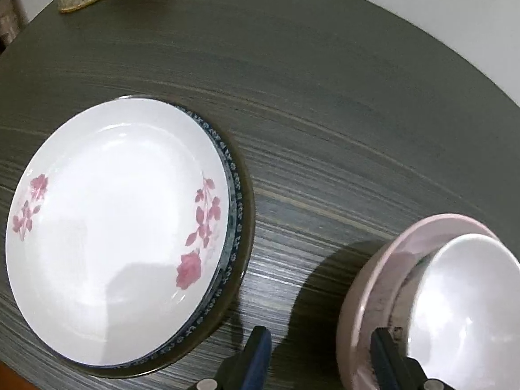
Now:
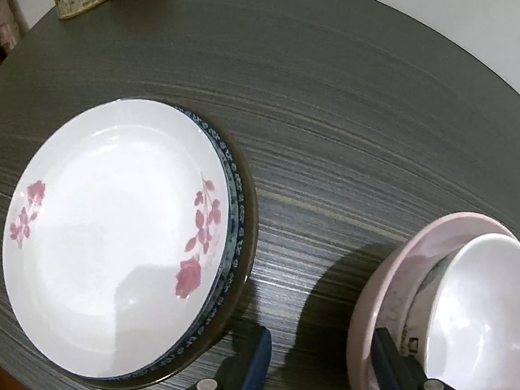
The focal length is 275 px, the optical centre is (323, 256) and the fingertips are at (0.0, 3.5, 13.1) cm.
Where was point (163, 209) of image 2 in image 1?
[163, 206]
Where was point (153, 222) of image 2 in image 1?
[152, 219]
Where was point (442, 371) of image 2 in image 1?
[427, 362]
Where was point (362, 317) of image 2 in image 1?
[350, 310]
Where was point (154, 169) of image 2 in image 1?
[155, 167]
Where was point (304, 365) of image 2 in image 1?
[295, 355]
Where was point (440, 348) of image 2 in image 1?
[424, 340]
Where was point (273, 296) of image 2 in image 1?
[267, 289]
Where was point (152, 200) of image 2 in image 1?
[153, 196]
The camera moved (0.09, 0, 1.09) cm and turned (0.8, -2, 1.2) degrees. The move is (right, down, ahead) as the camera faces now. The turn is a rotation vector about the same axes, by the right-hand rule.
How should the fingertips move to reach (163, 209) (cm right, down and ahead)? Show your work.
In image 1: (163, 206)
Lens distortion: large, but it mostly cancels out here
With the camera's turn undone = (163, 206) rotated by (-0.8, 2, -1.2) degrees = (175, 214)
Parallax in x = 175 − 163 = 12 px
Pixels from centre = 175 − 323 = -148 px
Depth = (focal length × move right − pixels from centre × move ahead) / parallax = (275 × 0.09 − (-148) × 1.09) / 12 = (24.75 − (-161.32)) / 12 = 186.07 / 12 = 15.5 cm
Right of the camera ≈ -10.4 cm
Down from the camera ≈ -3.0 cm
Offset = (right, down, depth) − fingertips = (-10.4, -3.0, 15.5) − (0.0, 3.5, 13.1) = (-10.4, -6.5, 2.4) cm
Would the fingertips close on that exact spot? no
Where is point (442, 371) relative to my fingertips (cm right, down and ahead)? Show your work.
In image 1: (427, 362)
Lens distortion: too large to triangulate
Depth by eye ≈ 15.2 cm
Right of the camera ≈ 7.6 cm
Down from the camera ≈ 7.3 cm
Offset = (right, down, depth) − fingertips = (7.6, 7.3, 15.2) − (0.0, 3.5, 13.1) = (7.6, 3.8, 2.1) cm
Would the fingertips close on that exact spot? no
